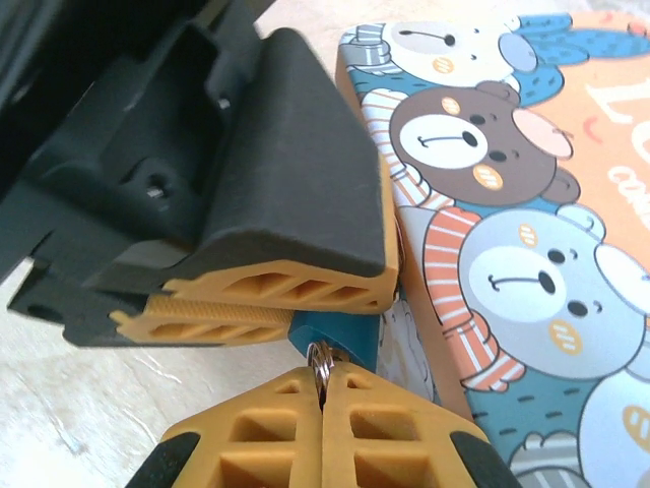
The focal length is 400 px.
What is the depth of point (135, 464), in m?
0.134
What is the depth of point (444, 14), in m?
0.295
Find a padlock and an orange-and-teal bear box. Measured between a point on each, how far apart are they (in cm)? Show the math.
Padlock: at (339, 330), depth ≈ 9.5 cm
Orange-and-teal bear box: at (528, 204), depth ≈ 10.7 cm
Gap across the image ≈ 6.0 cm
Depth gap = 10.7 − 9.5 = 1.2 cm
Straight-line distance = √(gap across the image² + depth gap²) = √(6.0² + 1.2²) = 6.1 cm
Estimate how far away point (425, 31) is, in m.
0.151
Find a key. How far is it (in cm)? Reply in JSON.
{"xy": [320, 357], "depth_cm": 9.1}
